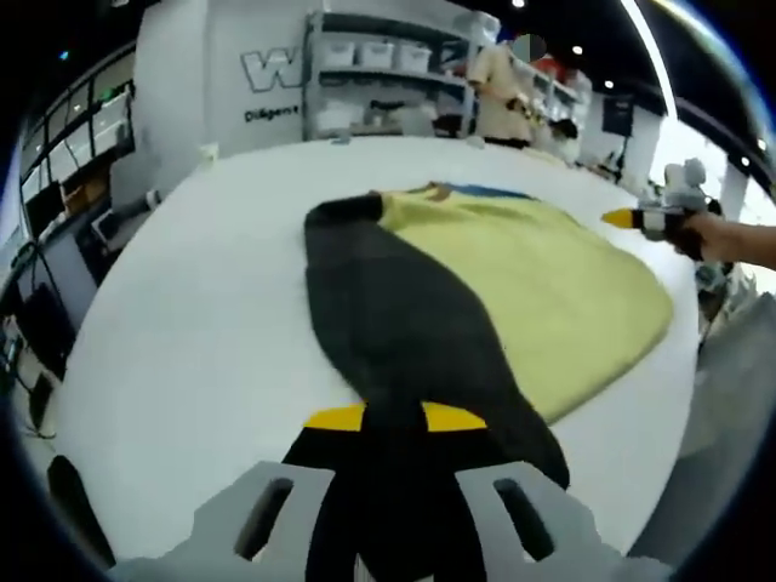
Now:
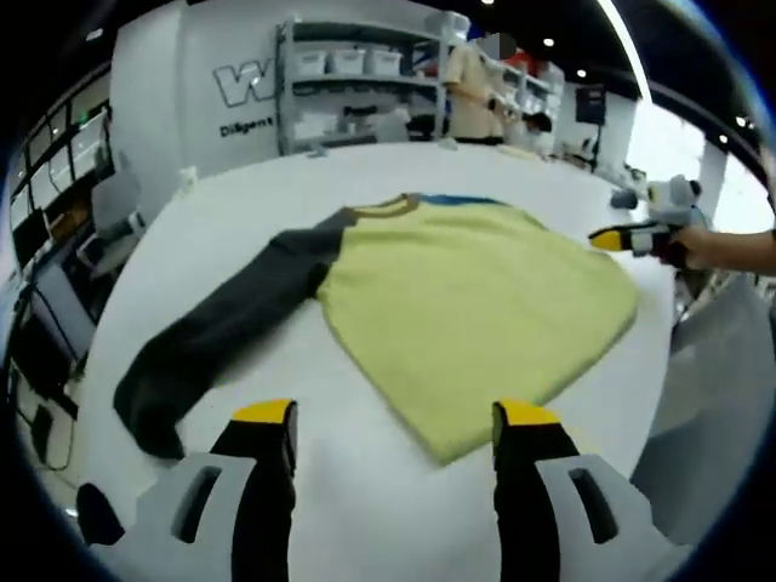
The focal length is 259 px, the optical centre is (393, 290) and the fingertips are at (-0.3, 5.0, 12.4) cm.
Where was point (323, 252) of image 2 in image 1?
[350, 231]
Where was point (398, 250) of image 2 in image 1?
[428, 233]
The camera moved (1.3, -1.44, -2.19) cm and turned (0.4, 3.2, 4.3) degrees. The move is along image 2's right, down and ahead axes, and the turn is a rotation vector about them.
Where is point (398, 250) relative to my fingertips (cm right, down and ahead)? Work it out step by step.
In image 1: (428, 233)
Lens distortion: small
With the camera's turn undone = (428, 233) rotated by (-0.4, -3.2, -4.3) degrees = (409, 233)
Disparity in y = 233 - 250 = -17 px
Pixels from centre = 233 - 290 = -57 px
Depth = (focal length * move down - pixels from centre * move ahead) / disparity = (259 * (-1.44) - (-57) * (-2.19)) / (-17) = (-372.96 - 124.83) / (-17) = -497.79 / (-17) = 29.3 cm
Right of the camera = (x - centre x) * depth / focal length = (398 - 393) * 29.3 / 259 = 0.6 cm
Down from the camera = (y - centre y) * depth / focal length = (250 - 290) * 29.3 / 259 = -4.5 cm
Offset = (right, down, depth) - fingertips = (0.6, -4.5, 29.3) - (-0.3, 5.0, 12.4) = (0.9, -9.5, 16.9) cm
Between the fingers? no
